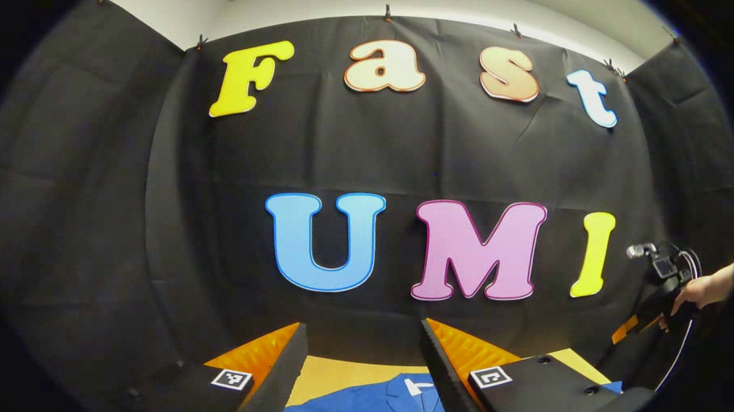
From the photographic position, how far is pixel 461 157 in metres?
0.61

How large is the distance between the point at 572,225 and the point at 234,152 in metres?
1.00

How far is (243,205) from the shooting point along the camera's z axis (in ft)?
2.32

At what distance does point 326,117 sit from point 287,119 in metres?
0.12

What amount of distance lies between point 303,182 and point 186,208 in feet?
1.47

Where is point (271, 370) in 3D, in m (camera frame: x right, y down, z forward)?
(-0.039, 0.077, 0.080)

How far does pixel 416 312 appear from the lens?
655 mm

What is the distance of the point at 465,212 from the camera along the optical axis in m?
0.62

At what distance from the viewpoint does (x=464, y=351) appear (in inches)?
3.74

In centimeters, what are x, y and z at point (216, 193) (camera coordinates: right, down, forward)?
(-47.6, -5.0, 71.5)

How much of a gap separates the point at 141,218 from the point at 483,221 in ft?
3.40

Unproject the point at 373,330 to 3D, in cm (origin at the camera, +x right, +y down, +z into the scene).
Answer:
(2.1, 41.3, 67.0)

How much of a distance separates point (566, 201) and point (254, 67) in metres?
1.07

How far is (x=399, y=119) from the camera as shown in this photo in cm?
64.1

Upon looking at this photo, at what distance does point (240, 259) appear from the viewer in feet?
2.33

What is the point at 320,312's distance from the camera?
685 millimetres

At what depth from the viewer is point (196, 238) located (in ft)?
2.37

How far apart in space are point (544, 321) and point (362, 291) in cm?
56.4
